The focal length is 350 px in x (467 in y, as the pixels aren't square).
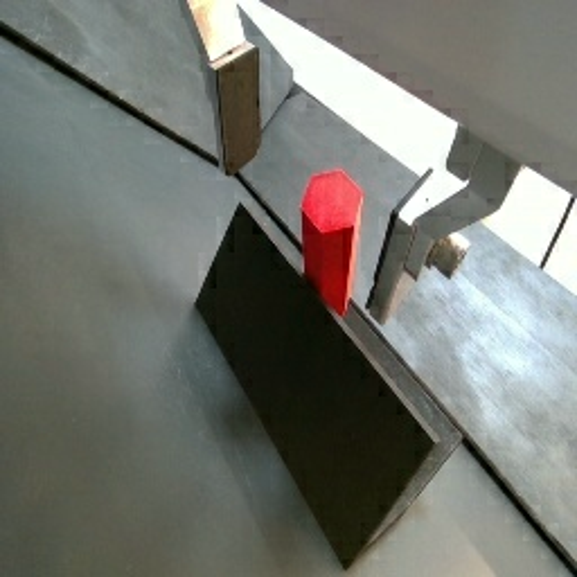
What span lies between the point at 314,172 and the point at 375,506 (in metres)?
0.430

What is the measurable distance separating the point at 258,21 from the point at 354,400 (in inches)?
30.72

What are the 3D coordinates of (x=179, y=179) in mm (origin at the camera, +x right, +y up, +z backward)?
(-98, 80, -336)

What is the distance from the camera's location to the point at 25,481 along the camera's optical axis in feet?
0.270

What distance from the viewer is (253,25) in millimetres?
565

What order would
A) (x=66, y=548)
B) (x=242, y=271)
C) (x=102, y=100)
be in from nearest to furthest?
(x=66, y=548) → (x=242, y=271) → (x=102, y=100)

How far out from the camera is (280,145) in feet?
1.809

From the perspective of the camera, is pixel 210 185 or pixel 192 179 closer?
pixel 192 179

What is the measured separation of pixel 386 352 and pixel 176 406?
0.415 feet

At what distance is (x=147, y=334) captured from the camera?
5.81 inches

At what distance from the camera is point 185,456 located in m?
0.116

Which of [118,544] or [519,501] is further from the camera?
[519,501]

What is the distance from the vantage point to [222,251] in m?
0.181

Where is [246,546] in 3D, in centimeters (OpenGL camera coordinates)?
(-1.1, -5.8, -10.7)

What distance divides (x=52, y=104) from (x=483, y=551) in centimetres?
36.6

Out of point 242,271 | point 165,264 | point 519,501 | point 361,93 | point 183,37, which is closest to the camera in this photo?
point 242,271

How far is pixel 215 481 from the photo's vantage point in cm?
11.6

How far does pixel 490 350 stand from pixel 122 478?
354mm

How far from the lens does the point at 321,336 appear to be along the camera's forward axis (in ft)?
0.462

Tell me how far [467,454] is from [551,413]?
3.35 inches

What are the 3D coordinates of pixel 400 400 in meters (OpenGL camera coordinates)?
(0.040, -0.028, -0.119)

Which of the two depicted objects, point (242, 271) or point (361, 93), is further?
point (361, 93)

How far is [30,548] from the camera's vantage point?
0.243 feet
